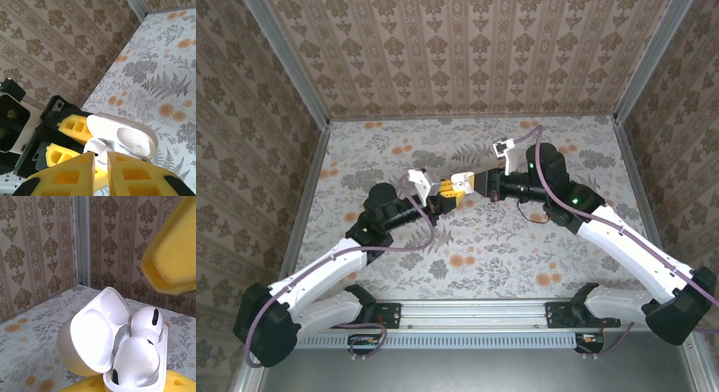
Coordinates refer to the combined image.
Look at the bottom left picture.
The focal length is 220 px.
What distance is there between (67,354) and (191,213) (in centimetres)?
6.5

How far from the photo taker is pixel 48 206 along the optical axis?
0.735 metres

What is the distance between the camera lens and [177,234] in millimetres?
80

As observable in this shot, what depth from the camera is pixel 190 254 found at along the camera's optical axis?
0.079 m

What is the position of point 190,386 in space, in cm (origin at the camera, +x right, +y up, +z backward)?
(3.1, -3.2, -6.9)

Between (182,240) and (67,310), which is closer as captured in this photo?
(182,240)

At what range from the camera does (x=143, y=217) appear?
71.6 cm

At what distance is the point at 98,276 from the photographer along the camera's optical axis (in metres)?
0.921

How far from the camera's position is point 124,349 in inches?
2.75

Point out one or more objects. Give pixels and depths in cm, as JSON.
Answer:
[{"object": "lid", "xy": [87, 341], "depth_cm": 7.0}]

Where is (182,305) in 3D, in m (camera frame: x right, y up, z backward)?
(0.301, -0.041, -0.740)

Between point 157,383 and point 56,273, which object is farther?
point 56,273

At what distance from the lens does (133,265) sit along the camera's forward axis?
802mm

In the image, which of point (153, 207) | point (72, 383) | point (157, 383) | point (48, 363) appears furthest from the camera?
point (153, 207)

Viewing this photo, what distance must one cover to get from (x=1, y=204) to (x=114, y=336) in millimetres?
634

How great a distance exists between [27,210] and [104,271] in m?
0.350

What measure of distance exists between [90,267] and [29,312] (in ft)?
1.095

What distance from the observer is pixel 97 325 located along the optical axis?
8.0 cm
